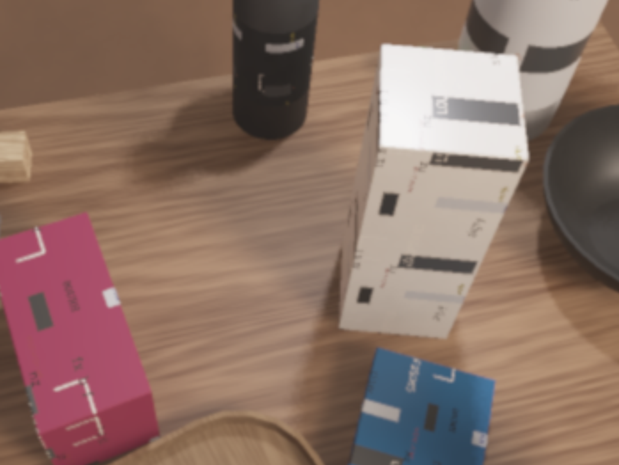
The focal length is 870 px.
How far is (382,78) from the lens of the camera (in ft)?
1.463

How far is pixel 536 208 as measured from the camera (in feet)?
2.152

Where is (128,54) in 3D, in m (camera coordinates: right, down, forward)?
(-0.363, -0.357, 1.715)

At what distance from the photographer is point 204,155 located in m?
0.660

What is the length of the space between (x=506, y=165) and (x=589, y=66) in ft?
1.165

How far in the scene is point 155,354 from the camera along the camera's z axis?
1.875 ft

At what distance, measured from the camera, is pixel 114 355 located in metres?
0.487

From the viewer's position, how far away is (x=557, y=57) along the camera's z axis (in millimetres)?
607

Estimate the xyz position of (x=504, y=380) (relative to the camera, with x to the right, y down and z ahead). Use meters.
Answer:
(0.126, 0.096, 0.581)

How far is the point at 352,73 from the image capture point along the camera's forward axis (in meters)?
0.715

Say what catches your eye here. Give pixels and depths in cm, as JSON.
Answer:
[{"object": "box", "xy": [428, 187], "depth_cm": 44.9}, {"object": "bottle", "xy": [275, 0], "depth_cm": 55.2}]

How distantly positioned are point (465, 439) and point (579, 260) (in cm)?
14.3

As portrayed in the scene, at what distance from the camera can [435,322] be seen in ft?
1.882
